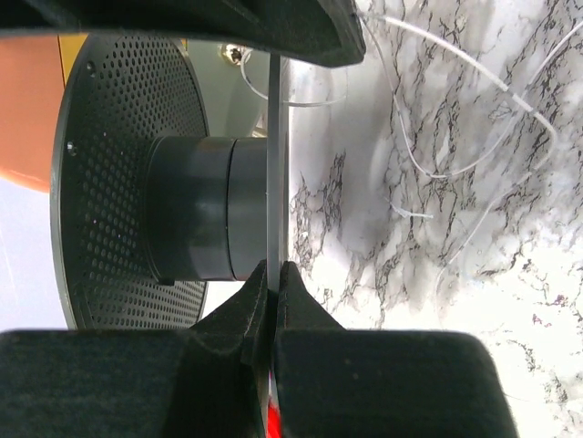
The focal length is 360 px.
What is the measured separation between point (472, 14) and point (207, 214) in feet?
0.587

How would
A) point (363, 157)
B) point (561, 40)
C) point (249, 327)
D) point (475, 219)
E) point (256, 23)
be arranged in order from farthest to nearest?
1. point (363, 157)
2. point (475, 219)
3. point (561, 40)
4. point (256, 23)
5. point (249, 327)

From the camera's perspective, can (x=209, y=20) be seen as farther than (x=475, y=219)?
No

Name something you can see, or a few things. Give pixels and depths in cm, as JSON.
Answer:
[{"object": "dark grey spool", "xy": [196, 210], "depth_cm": 16.2}]

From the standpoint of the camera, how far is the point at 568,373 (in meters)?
0.186

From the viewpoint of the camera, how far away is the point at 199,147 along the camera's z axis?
0.565 feet

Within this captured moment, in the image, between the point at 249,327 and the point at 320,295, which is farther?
the point at 320,295

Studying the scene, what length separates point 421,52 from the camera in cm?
22.0

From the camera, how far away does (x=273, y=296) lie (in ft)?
0.342

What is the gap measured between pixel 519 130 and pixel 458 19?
7.2cm

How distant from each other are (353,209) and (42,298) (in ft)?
1.813

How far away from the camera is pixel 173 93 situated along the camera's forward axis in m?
0.188

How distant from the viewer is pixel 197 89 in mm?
219

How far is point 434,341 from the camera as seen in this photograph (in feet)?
0.107

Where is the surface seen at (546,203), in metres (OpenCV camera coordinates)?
(0.129, -0.010, 0.181)

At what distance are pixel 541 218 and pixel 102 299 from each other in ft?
0.682

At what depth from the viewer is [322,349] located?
0.106ft

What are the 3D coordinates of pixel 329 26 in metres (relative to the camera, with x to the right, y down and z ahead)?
(0.010, -0.057, 0.102)
